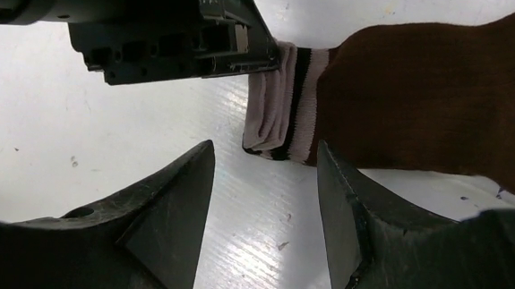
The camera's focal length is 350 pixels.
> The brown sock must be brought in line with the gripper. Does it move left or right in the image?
left
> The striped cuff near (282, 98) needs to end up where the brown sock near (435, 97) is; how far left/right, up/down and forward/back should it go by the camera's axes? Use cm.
right: 7.8 centimeters, up: 0.0 centimeters, back: 2.0 centimeters
